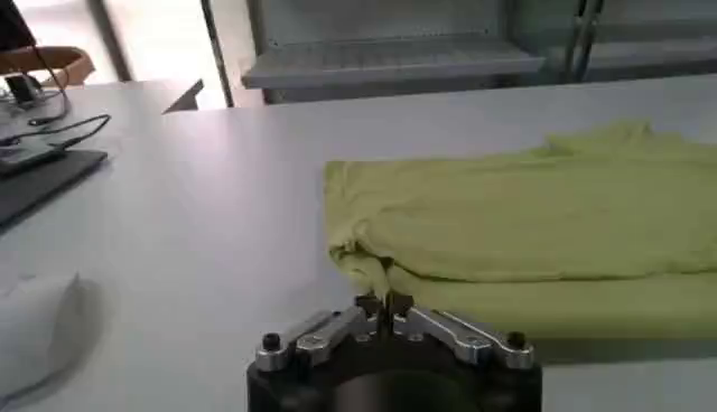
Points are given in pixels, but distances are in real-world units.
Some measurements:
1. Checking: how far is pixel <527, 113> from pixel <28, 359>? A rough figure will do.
63 centimetres.
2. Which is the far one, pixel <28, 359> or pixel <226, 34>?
Pixel <226, 34>.
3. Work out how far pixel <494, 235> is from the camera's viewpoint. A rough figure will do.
32 centimetres.
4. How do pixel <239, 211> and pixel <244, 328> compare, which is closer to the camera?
Pixel <244, 328>.
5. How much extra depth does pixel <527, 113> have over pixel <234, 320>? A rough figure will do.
30 centimetres.
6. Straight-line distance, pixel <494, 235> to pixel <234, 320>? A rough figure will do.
22 centimetres.
